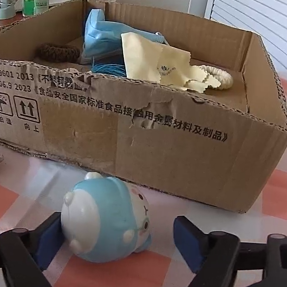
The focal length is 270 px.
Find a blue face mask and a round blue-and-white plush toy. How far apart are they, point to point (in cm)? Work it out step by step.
Blue face mask: at (100, 35), depth ≈ 26.6 cm
Round blue-and-white plush toy: at (104, 220), depth ≈ 11.6 cm
Difference in the image plane ≈ 15.8 cm
Depth difference = 26.6 − 11.6 = 15.0 cm
Total distance = √(difference in the image plane² + depth difference²) = √(15.8² + 15.0²) = 21.8 cm
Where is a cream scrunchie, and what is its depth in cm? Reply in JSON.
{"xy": [219, 77], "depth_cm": 27.2}
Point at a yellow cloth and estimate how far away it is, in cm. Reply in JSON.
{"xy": [154, 61], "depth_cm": 25.7}
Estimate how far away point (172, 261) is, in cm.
15.1
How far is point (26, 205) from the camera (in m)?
0.173
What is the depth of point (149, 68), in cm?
24.7
